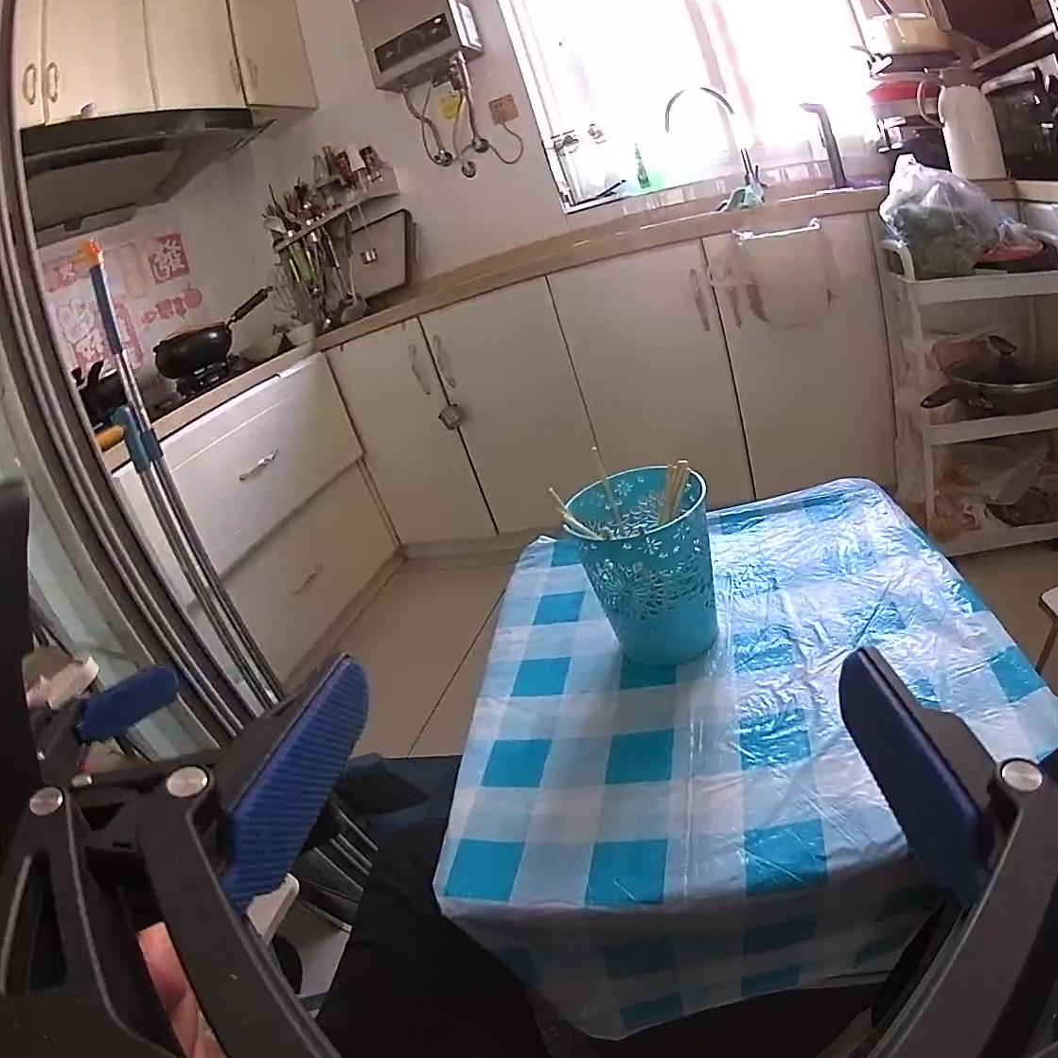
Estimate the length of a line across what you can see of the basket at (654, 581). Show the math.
True size: about 19.1 cm
Edge pixels: (631, 470), (648, 666)
Size in pixels = sqrt((648 - 631)^2 + (666 - 470)^2) = 197 px
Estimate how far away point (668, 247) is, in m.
1.188
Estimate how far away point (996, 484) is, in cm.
103.7
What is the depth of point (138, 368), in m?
1.382
